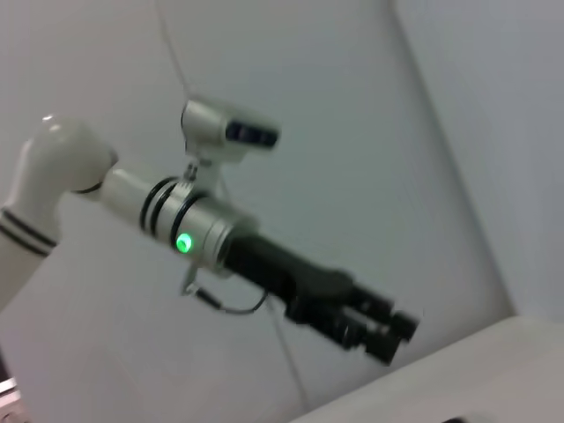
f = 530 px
Query: What is the distance between the camera and the spot at pixel [410, 358], in cm? Number only.
Result: 93.4
Query: how far between the spot at pixel [239, 34] and the spot at pixel [248, 385]
(in cm) Number only.
Result: 57.2
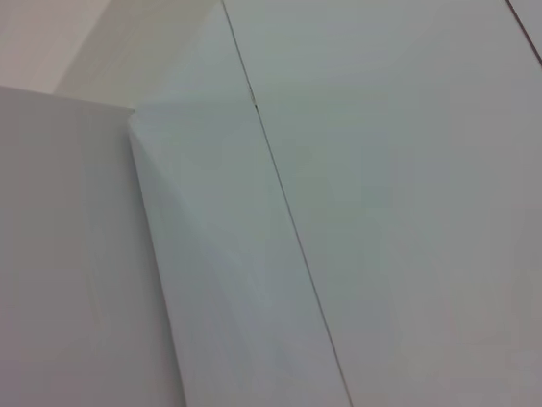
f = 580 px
Query: What is the distance between the camera and the spot at pixel [459, 33], in cm? Number only.
Result: 57.3
Query: how far between the spot at pixel [70, 181] and the spot at pixel [67, 252]
(in cm) Number only.
Result: 13.5
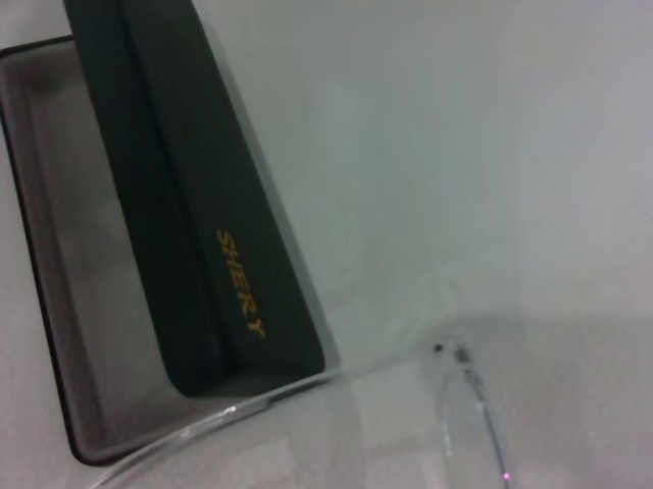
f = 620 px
Query: What is the distance between the camera and the spot at pixel [432, 35], in cm? Number only.
Result: 28.8
Query: how far between the spot at pixel [270, 60] and the spot at pixel [410, 17]
(in cm) Number only.
Result: 7.1
